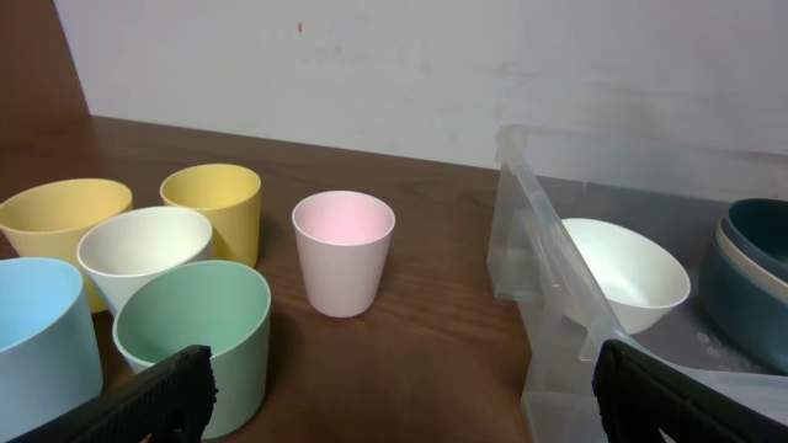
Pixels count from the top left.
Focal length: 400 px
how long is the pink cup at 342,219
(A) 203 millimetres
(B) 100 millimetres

(B) 100 millimetres

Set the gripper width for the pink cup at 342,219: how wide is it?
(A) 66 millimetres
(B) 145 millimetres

(A) 66 millimetres

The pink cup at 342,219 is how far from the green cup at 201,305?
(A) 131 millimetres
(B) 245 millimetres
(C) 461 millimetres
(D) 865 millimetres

(A) 131 millimetres

